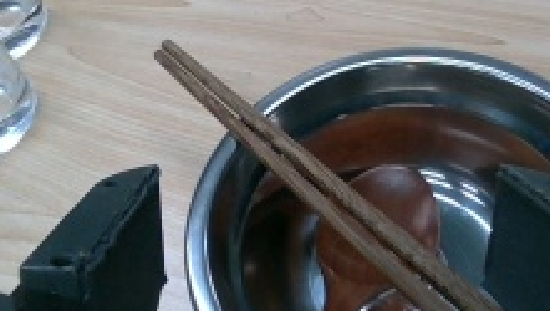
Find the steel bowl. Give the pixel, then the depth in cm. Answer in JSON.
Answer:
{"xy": [464, 217], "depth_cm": 19.9}

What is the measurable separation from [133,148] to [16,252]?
0.230 ft

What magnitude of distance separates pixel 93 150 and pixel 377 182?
0.145 meters

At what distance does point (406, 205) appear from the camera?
195 mm

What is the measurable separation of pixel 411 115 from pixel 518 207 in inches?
4.63

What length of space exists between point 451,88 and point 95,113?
18.1 centimetres

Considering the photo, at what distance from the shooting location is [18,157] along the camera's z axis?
27.6cm

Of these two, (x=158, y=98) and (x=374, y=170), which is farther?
(x=158, y=98)

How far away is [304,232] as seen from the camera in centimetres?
19.9

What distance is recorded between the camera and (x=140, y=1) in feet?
1.096

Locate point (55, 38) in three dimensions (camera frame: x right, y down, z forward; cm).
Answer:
(-13.2, -7.1, 32.9)

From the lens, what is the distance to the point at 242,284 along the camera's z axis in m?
0.172

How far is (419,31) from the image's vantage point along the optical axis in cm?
27.2

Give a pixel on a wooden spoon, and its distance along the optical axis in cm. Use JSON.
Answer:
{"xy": [352, 279], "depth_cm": 16.5}

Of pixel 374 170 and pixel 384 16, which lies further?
pixel 384 16

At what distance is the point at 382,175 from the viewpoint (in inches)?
8.08

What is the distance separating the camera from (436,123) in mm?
200

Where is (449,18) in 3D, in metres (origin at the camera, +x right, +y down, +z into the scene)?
(0.088, -0.069, 0.274)

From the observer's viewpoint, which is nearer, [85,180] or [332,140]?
[332,140]
